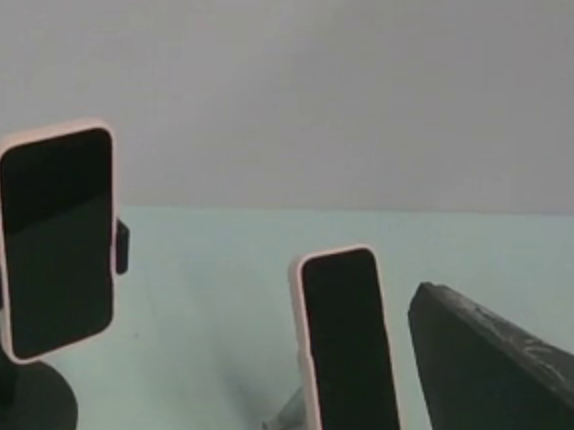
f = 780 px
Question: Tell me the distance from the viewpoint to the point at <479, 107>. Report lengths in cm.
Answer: The point at <479, 107> sits about 91.5 centimeters away.

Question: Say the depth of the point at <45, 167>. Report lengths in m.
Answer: Close to 0.420 meters.

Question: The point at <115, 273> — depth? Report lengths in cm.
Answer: Roughly 48.5 centimeters from the viewpoint.

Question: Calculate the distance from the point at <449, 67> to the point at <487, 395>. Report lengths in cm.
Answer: Roughly 79.1 centimeters in a straight line.

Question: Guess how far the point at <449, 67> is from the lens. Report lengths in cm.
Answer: 87.1 centimeters, roughly.

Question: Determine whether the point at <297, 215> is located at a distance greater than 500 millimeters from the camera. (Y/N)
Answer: Y.

